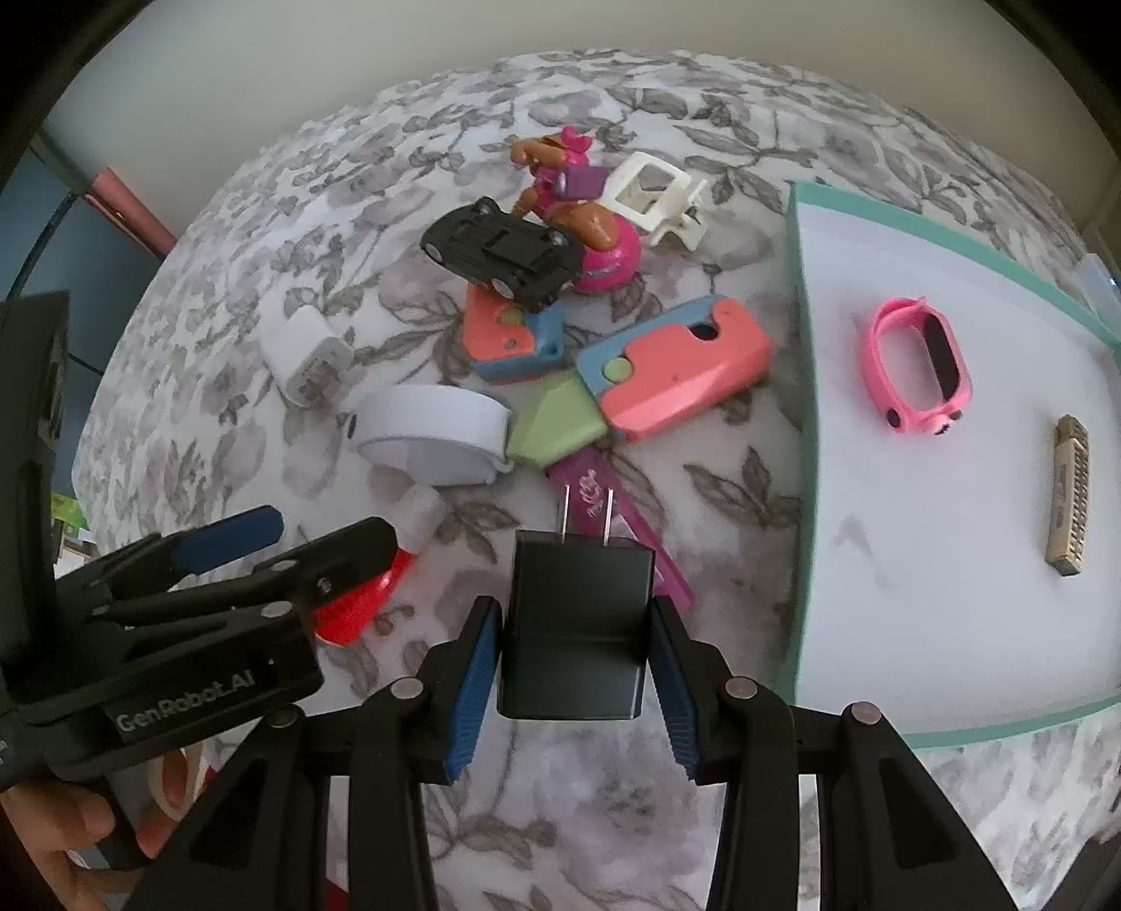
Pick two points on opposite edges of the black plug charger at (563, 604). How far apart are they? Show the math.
True size ≈ 3.7 cm
Edge pixels: (509, 600), (649, 612)
Apparent size = sqrt((649 - 509)^2 + (612 - 600)^2) = 141 px
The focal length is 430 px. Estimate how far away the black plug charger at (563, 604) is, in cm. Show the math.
Depth = focal length * true size / apparent size = 430 * 3.7 / 141 = 11.3 cm
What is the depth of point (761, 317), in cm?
16.3
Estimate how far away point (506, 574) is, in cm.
15.8
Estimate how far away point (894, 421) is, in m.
0.129
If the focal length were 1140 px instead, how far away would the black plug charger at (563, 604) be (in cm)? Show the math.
Depth = focal length * true size / apparent size = 1140 * 3.7 / 141 = 29.9 cm
